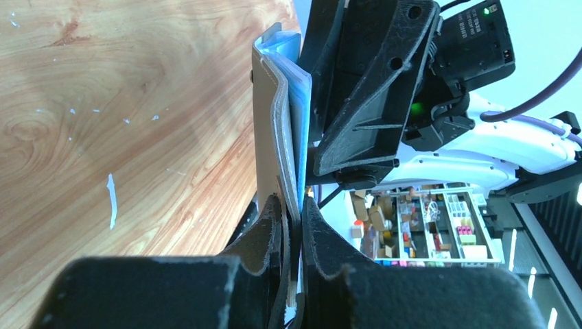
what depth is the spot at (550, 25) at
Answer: 55.0 cm from the camera.
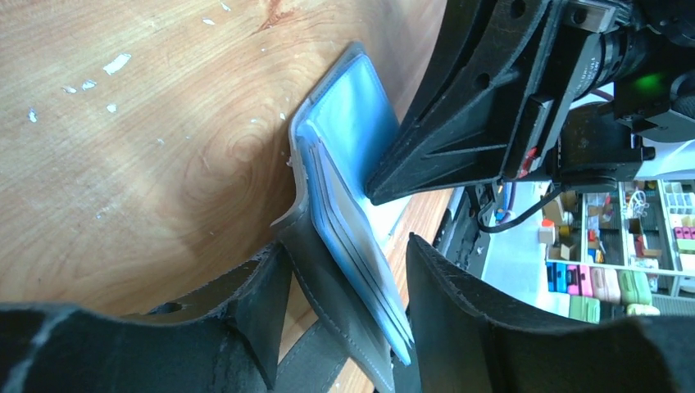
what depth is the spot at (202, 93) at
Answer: 12.5 cm from the camera.
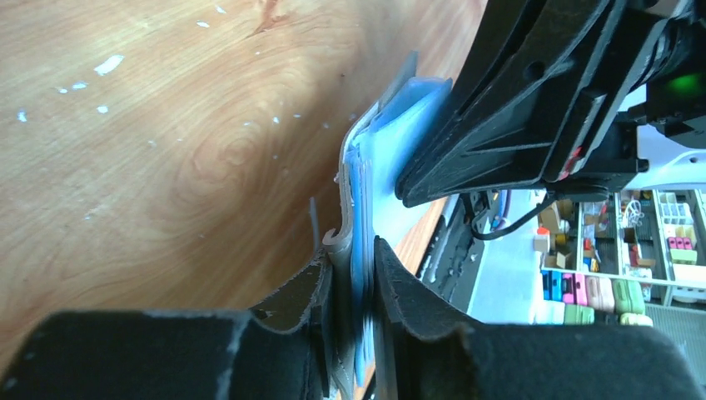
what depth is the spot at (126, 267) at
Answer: 10.8 cm from the camera.
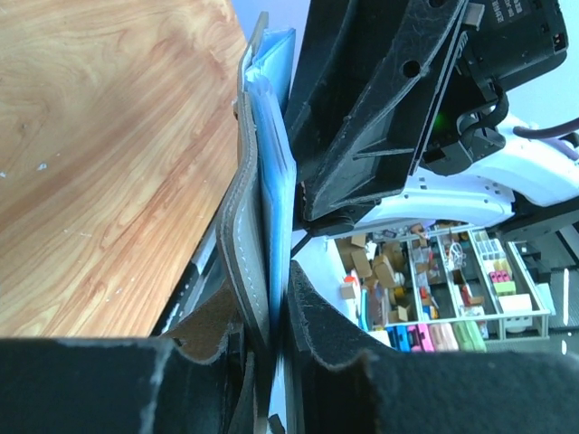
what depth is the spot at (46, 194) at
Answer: 22.5 cm from the camera.
